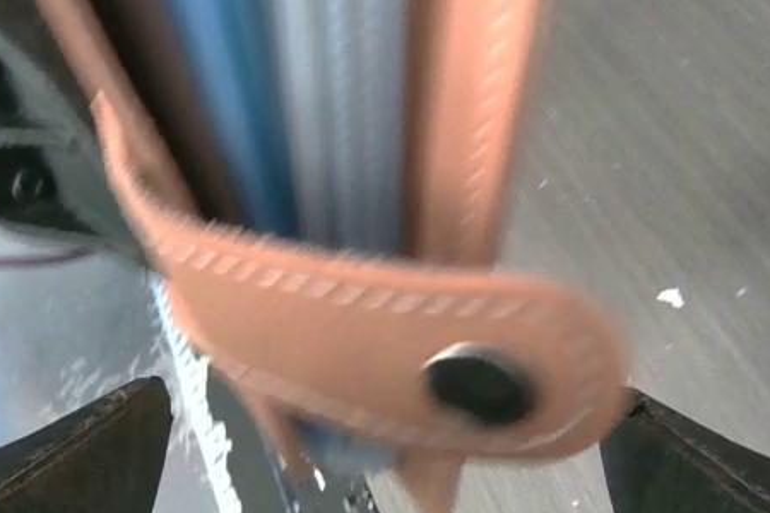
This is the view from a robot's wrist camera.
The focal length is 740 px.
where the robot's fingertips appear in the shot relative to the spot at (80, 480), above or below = above
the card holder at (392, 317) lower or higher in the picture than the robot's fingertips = higher
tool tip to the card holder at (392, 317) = 8.2 centimetres
